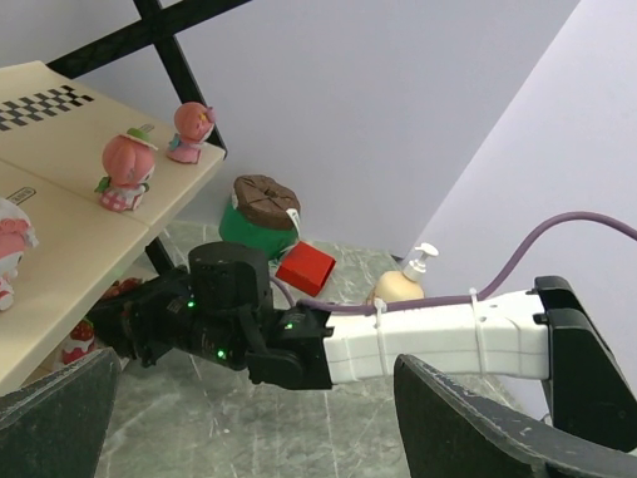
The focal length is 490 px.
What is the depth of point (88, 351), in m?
0.471
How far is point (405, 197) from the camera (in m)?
1.062
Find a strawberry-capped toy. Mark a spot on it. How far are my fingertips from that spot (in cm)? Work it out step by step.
Where the fingertips would meet: at (253, 362), depth: about 14.9 cm
Strawberry-capped toy: at (128, 156), depth: about 35.9 cm
Ahead = object depth - fingertip depth = 35.9 - 14.9 = 21.0 cm
Right of the fingertips: about -10.0 cm
Down from the fingertips: about -12.6 cm
Total distance = sqrt(ahead^2 + right^2 + down^2) = sqrt(21.0^2 + (-10.0)^2 + (-12.6)^2) = 26.5 cm
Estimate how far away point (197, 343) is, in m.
0.482
